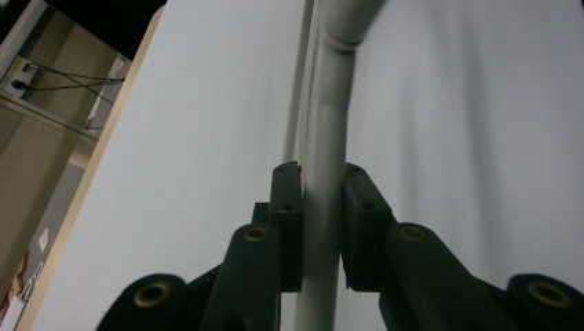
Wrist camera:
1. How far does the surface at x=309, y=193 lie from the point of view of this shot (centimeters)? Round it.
approximately 9 cm
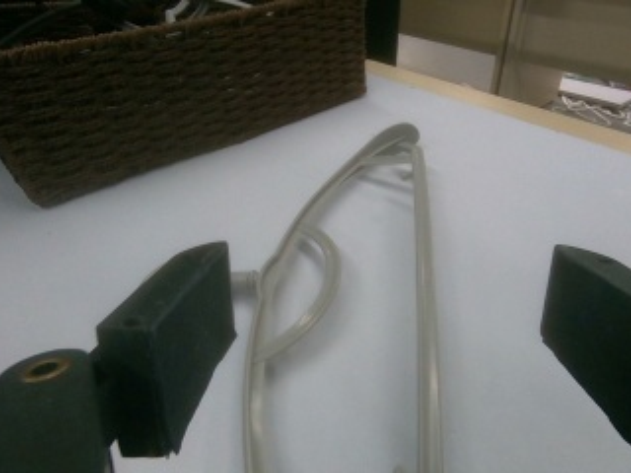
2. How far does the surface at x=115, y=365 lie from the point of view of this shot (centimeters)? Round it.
approximately 7 cm
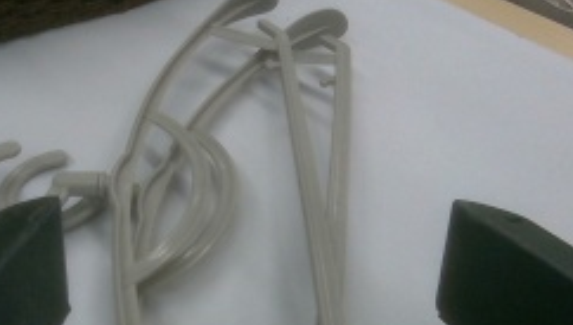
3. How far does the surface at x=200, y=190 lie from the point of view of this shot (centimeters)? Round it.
approximately 26 cm
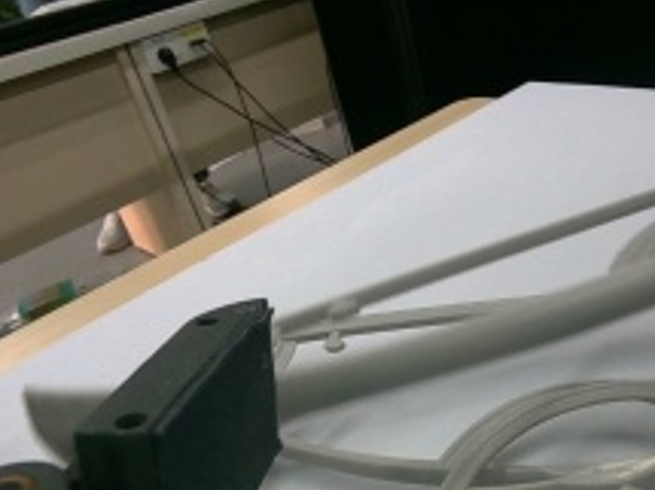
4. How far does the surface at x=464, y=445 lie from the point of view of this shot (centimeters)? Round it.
approximately 25 cm
